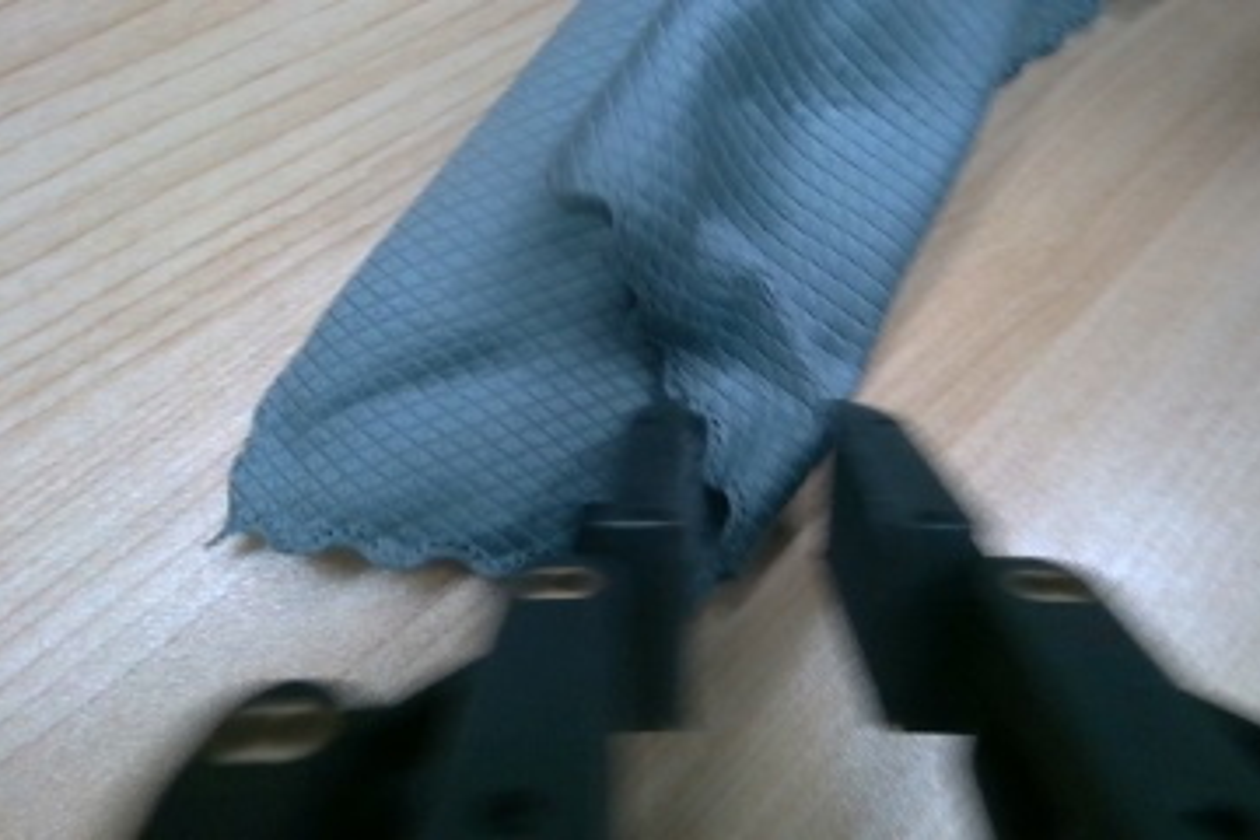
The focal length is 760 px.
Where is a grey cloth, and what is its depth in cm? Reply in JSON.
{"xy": [649, 250], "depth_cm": 8.9}
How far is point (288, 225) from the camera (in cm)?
12.6
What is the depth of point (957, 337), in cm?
13.0
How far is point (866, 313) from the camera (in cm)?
10.6
